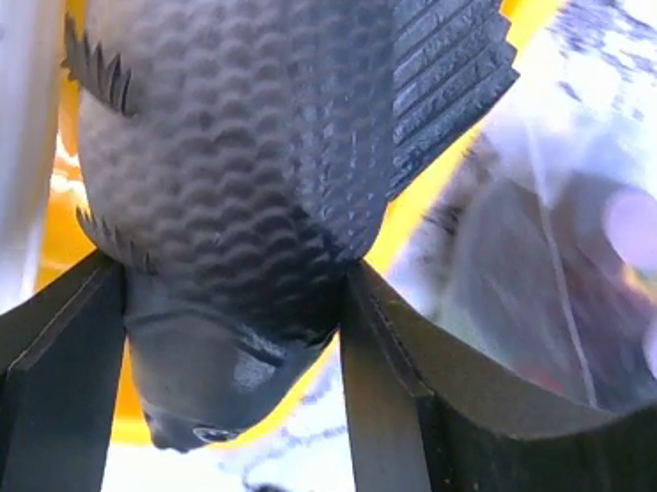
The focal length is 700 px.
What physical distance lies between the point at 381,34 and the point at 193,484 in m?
0.26

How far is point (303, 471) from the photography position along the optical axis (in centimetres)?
35.8

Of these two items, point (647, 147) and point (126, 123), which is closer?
point (126, 123)

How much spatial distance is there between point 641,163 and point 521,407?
28.8 centimetres

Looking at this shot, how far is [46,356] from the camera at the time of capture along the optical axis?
8.9cm

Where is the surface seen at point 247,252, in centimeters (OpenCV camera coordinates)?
(-1.4, 0.1, 12.1)

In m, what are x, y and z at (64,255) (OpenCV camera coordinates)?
(-0.086, 0.003, 0.219)

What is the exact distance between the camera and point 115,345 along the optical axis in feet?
0.43

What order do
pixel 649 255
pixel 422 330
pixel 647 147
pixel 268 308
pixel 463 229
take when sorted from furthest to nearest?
pixel 647 147 → pixel 463 229 → pixel 649 255 → pixel 268 308 → pixel 422 330

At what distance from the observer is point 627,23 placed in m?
0.27

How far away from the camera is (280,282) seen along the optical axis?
0.412ft

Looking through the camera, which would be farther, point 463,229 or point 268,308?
point 463,229

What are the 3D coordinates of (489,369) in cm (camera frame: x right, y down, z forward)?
(2.0, 1.5, 9.0)

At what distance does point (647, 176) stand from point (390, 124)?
0.25 meters

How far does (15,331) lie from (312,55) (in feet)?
0.20

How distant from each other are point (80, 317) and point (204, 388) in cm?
3.7

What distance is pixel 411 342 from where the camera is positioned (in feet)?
0.32

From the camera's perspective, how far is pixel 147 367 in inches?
5.37

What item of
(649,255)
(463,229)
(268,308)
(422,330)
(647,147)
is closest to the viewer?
(422,330)

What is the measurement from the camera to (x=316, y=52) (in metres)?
0.11

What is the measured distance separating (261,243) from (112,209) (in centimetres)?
2.7

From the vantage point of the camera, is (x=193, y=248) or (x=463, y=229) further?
(x=463, y=229)

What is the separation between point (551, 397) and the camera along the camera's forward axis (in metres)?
0.08
